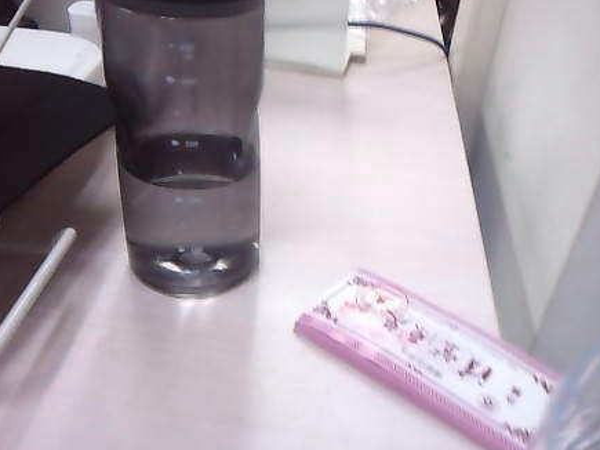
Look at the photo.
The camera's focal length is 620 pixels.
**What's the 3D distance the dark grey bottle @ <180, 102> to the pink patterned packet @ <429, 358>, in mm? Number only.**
164

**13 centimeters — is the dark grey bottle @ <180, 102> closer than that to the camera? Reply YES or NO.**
NO.

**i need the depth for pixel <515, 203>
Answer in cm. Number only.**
45.0

